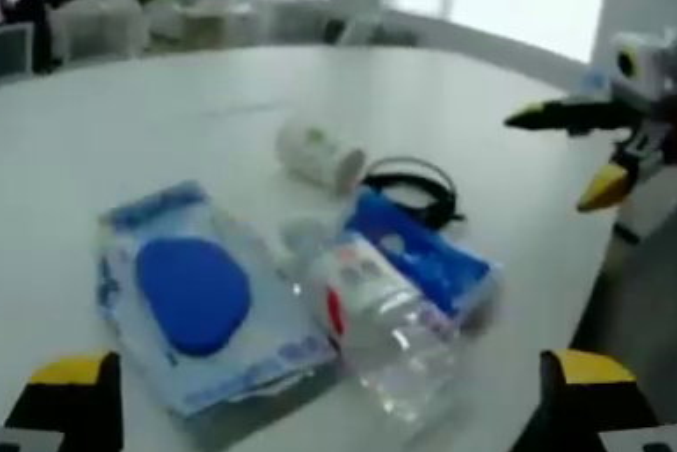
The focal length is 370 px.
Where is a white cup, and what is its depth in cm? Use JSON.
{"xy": [310, 153], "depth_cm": 38.5}
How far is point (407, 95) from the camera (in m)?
0.841
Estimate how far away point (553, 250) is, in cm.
34.6
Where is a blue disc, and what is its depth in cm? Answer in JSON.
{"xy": [194, 287], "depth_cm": 23.9}
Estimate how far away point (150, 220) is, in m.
0.290
